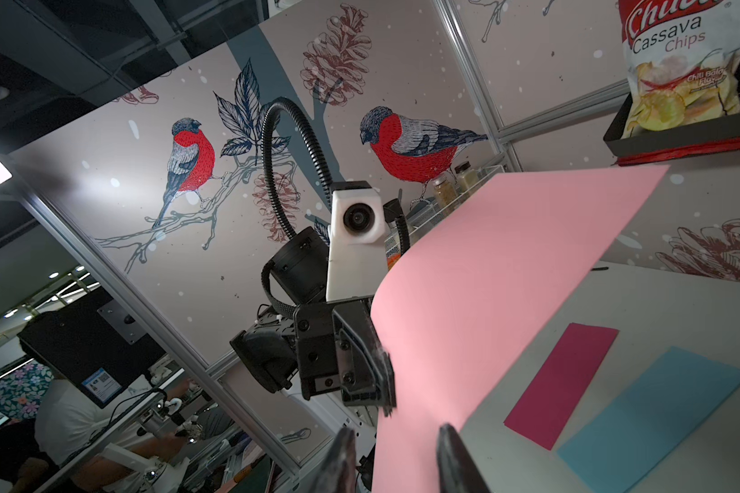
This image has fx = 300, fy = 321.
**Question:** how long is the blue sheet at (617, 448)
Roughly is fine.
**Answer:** 30 centimetres

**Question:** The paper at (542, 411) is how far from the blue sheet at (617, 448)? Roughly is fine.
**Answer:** 14 centimetres

